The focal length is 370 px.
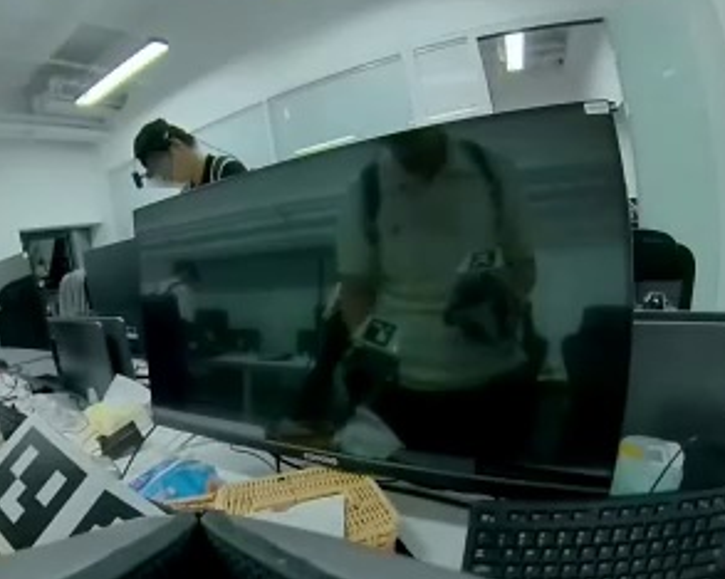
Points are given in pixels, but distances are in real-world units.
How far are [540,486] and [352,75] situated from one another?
2960 mm

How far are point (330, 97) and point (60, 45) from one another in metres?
2.529

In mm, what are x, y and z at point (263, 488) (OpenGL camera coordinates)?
(-100, -229, -384)

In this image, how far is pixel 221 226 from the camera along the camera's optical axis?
0.458 metres

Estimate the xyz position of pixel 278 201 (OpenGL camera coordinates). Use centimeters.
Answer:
(-9.4, 10.5, -43.3)

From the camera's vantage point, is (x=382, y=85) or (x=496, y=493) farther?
(x=382, y=85)

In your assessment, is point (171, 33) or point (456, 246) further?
point (171, 33)

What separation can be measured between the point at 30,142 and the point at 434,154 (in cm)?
444.8

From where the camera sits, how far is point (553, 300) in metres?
0.355

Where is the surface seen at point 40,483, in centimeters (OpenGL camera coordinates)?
(-13.9, -9.1, -11.2)

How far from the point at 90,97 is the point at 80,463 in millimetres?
3692

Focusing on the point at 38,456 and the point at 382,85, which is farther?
the point at 382,85

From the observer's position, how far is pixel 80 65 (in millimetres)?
2482

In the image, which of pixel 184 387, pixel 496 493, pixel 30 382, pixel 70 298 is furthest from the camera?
pixel 70 298

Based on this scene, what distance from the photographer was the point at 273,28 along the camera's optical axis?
108.36 inches

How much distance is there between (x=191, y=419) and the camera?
493 millimetres

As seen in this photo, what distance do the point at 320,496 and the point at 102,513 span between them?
30.0cm

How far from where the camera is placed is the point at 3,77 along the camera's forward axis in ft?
7.348

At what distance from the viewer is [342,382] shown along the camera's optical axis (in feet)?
1.372

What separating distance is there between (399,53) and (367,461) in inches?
113.45

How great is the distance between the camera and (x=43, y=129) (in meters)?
2.735

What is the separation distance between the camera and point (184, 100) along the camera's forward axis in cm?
313.1

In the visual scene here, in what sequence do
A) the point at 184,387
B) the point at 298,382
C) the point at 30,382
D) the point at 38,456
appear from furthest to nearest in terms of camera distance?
the point at 30,382 > the point at 184,387 > the point at 298,382 > the point at 38,456
